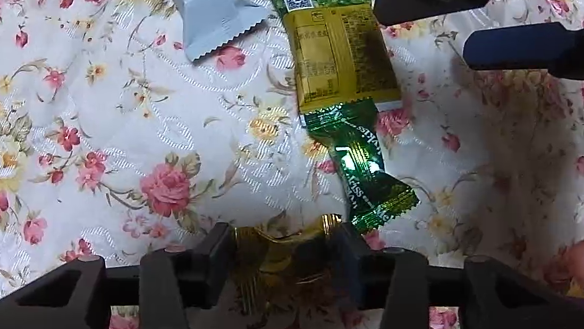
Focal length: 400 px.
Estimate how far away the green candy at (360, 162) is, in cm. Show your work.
Actual size ≈ 5.6 cm
Opposite edges: (334, 105), (388, 221)
Apparent size = √((388 − 334)² + (221 − 105)²) = 128 px
Depth = focal length × actual size / apparent size = 400 × 5.6 / 128 = 17.5 cm
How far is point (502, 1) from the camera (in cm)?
21.1
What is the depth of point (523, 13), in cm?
21.0
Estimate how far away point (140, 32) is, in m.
0.180
